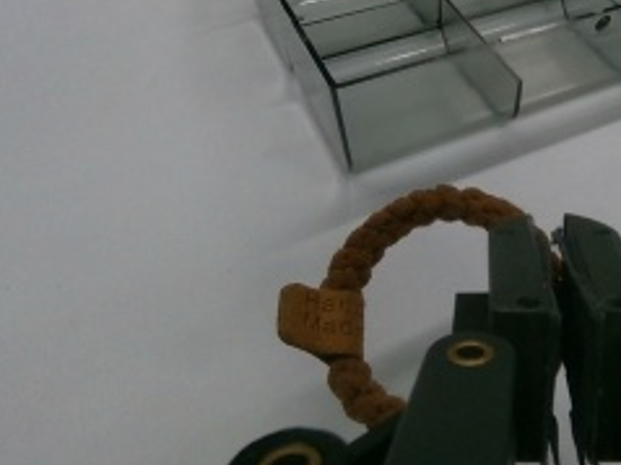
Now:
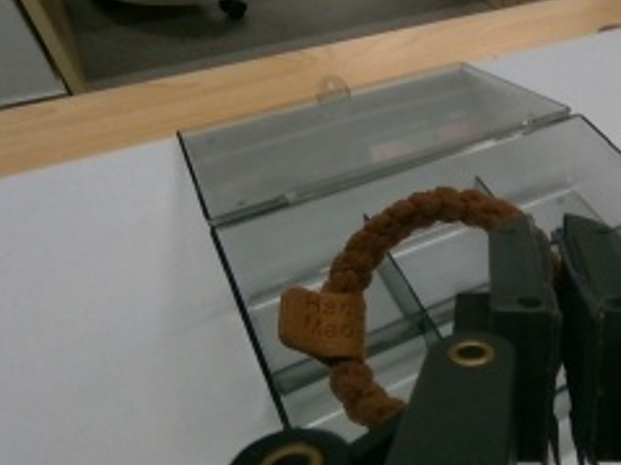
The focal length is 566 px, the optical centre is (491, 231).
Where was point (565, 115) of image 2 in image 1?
out of view
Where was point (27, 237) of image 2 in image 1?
out of view
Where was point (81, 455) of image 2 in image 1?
[109, 118]
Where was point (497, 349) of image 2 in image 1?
on the gripper
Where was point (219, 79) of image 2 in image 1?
out of view
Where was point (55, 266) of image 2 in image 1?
out of view
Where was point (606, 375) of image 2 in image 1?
on the gripper
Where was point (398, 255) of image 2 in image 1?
out of view
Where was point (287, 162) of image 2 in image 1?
out of view
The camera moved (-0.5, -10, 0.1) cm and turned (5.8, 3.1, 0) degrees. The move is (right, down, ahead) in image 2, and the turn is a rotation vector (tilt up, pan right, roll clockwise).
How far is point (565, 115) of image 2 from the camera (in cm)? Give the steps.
Same point in image 1: out of view, so can't triangulate
Depth by eye ≈ 29.2 cm
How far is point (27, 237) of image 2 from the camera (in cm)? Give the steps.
Same point in image 1: out of view, so can't triangulate
Depth by eye ≈ 25.8 cm
